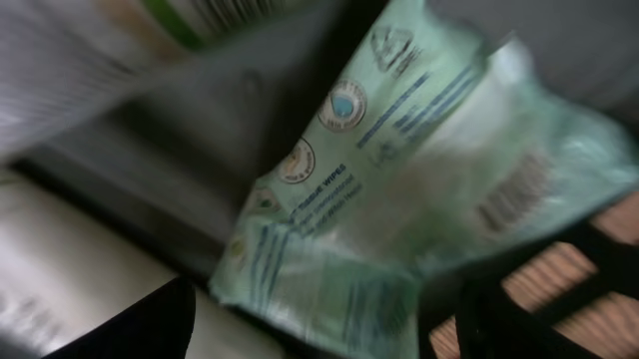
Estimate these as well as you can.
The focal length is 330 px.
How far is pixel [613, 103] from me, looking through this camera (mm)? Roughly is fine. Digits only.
108
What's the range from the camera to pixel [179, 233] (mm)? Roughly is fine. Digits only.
136
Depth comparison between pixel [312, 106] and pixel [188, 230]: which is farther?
pixel [188, 230]
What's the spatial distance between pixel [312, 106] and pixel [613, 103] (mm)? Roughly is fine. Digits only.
101
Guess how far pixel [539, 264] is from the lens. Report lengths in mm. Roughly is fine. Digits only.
111
